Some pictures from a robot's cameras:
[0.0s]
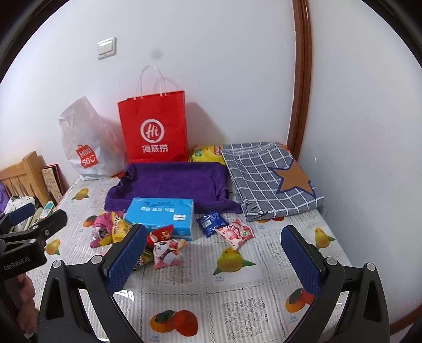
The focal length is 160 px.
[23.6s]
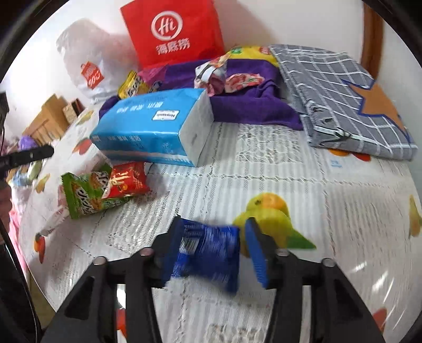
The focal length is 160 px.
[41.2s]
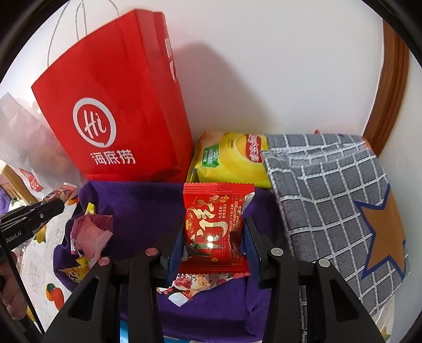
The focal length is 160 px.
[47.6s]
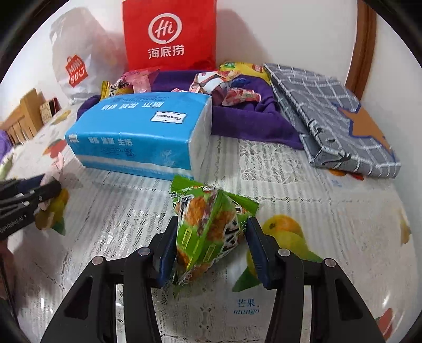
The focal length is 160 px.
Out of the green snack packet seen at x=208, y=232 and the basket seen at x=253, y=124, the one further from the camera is the basket.
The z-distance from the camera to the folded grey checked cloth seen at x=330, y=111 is 24.7 cm.
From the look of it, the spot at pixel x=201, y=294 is 8.7 cm from the camera.
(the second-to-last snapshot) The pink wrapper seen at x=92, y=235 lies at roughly 15.2 cm from the camera.
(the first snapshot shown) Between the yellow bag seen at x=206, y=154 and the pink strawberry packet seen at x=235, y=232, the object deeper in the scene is the yellow bag.
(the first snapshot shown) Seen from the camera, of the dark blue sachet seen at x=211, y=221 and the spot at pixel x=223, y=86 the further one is the spot at pixel x=223, y=86.
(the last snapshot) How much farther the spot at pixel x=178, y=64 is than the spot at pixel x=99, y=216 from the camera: 18.5 cm.
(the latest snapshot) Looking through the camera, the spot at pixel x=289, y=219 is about 12.9 cm away.
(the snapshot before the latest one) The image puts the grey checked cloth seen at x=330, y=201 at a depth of 20.5 cm.
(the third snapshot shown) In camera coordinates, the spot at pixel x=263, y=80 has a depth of 23.9 cm.
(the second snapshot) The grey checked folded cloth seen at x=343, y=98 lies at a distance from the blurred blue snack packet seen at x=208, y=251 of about 31.4 cm.
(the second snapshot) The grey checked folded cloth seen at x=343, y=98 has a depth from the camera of 19.1 cm.
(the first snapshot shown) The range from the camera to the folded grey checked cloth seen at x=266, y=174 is 52.2 cm.
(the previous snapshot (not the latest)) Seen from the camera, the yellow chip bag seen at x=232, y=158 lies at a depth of 25.5 cm.
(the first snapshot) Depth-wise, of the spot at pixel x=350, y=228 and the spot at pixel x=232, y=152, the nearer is the spot at pixel x=350, y=228.
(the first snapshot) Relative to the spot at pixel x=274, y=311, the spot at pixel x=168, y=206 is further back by 14.0 cm.
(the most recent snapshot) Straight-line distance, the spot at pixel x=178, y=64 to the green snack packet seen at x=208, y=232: 38.5 cm.
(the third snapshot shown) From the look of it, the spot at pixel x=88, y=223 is 17.3 cm from the camera.
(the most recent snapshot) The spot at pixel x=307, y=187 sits 15.2 cm from the camera.
